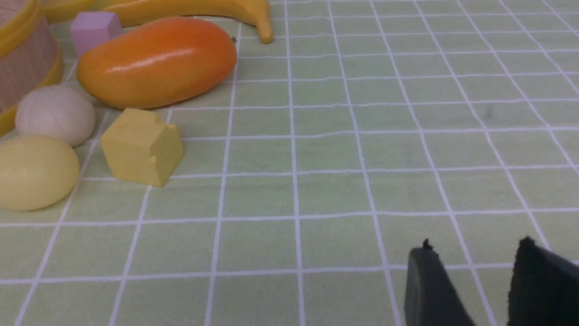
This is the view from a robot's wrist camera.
At what distance from the camera does the spot at pixel (542, 12) appear?
Answer:
488 millimetres from the camera.
Tell me if the spot at pixel (27, 141) is farther away than the spot at pixel (565, 107). Return a boolean.
Answer:
False
Looking at this photo, is the spot at pixel (182, 95) or the spot at pixel (371, 269) farther from where the picture was taken?
Answer:
The spot at pixel (182, 95) is farther.
Please give distance of the spot at pixel (565, 107) from the spot at pixel (371, 269).
Answer:
It's about 232 millimetres.
Say the depth of the spot at pixel (345, 250).
Answer:
Its depth is about 266 millimetres.
How far off is the spot at pixel (145, 16) from whoever took this picture?
Answer:
Depth: 475 millimetres.
I'd like to know the distance between the spot at pixel (542, 12) and the spot at pixel (145, 16).
Answer:
approx 415 millimetres
How much is the distance from the spot at pixel (345, 250) to the spot at pixel (182, 95)?
Answer:
That's roughly 185 millimetres.
